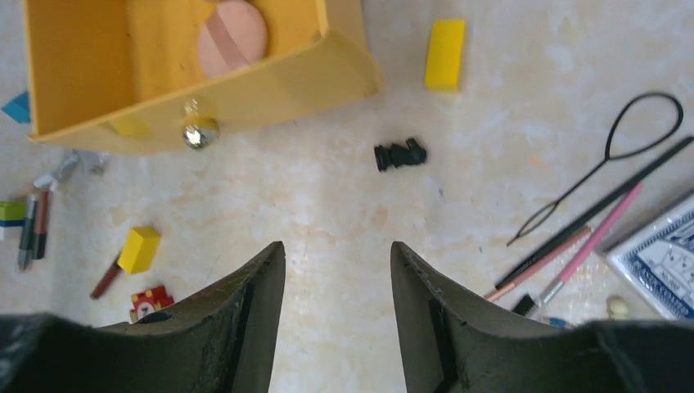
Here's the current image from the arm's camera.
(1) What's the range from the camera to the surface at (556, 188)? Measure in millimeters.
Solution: Somewhere near 266 mm.
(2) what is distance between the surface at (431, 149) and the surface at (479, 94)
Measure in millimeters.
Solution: The distance is about 57 mm.
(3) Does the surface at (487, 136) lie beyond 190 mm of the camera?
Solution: Yes
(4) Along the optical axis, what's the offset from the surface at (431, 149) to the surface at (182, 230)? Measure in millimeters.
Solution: I'd say 107 mm.
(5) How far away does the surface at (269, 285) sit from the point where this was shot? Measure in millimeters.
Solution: Roughly 113 mm from the viewpoint.
